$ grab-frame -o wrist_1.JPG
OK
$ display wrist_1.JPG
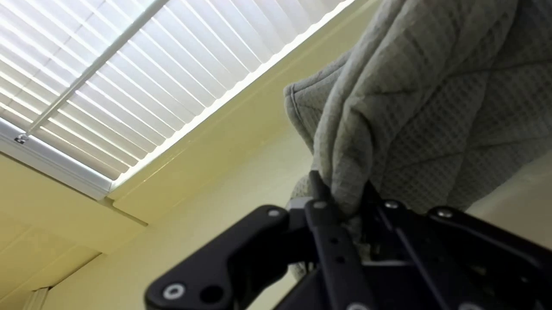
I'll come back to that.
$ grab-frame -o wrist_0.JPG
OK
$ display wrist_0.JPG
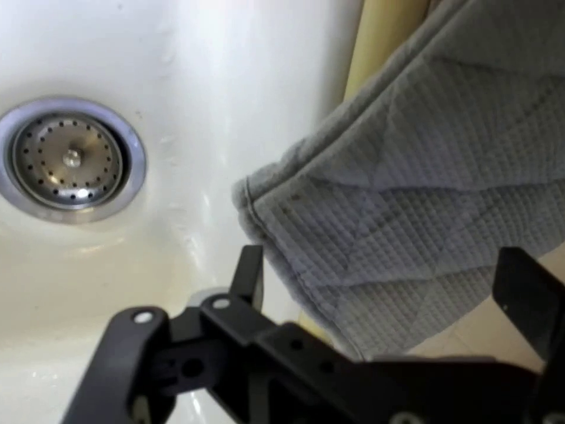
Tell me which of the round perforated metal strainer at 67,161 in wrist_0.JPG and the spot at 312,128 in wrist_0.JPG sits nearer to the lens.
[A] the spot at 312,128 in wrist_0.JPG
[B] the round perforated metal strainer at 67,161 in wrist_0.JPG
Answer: A
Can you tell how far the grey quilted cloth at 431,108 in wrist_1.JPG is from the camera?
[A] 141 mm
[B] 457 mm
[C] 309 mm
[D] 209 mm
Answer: A
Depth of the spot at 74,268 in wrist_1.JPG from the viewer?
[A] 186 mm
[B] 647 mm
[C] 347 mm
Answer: B
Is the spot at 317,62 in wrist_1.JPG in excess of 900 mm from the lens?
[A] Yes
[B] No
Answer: B
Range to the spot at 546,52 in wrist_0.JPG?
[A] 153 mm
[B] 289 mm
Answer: A
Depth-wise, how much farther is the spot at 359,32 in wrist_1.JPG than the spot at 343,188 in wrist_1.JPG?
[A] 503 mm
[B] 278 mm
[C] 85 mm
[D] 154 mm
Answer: B
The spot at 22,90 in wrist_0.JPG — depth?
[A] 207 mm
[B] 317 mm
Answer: B
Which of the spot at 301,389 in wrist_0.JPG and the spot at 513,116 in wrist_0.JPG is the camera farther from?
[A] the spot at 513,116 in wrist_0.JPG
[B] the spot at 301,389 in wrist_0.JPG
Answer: A
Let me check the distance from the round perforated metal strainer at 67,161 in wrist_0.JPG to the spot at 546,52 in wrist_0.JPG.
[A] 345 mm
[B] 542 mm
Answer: A
